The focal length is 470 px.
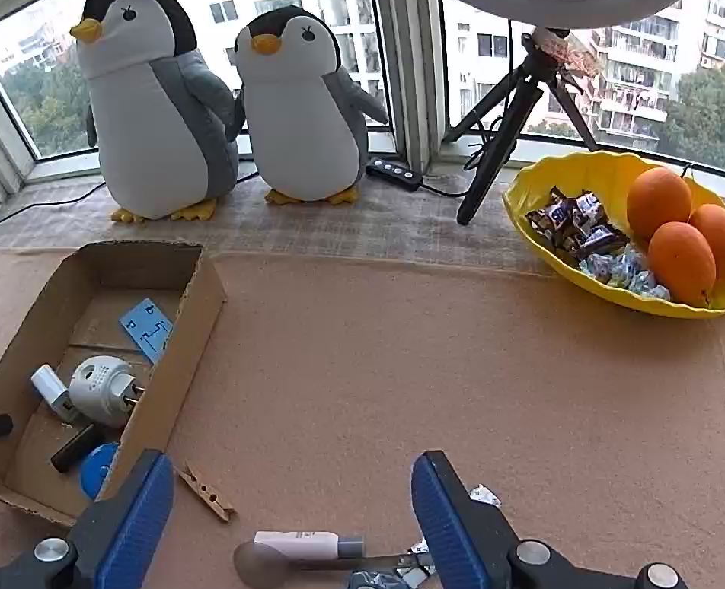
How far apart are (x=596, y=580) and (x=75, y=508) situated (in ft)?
1.207

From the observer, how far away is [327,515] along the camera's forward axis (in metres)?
0.291

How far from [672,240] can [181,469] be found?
1.487ft

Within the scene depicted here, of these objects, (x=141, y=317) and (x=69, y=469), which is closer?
(x=69, y=469)

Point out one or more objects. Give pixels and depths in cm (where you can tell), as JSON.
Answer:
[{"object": "wooden clothespin", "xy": [203, 492], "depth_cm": 29.5}, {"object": "box", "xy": [183, 357], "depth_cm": 35.1}, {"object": "spoon", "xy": [257, 564], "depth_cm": 25.7}, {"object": "ring-light tripod", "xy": [509, 125]}, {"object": "pink tube", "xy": [298, 543], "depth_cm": 26.2}]

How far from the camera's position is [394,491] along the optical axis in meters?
0.299

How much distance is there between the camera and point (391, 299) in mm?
412

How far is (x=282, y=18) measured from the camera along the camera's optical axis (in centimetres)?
38.6

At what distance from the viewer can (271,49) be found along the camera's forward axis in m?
0.390

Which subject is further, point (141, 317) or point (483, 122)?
point (483, 122)

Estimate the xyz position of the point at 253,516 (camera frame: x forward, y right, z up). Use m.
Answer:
(0.293, -0.072, -0.153)

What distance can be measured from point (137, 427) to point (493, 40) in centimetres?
50.5

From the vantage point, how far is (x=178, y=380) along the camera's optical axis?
0.344 meters

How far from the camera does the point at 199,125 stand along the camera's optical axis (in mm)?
470

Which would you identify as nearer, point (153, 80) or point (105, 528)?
point (105, 528)

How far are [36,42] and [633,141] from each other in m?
0.834

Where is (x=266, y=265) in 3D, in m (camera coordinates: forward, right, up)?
(0.454, -0.093, 0.028)

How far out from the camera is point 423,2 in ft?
1.299
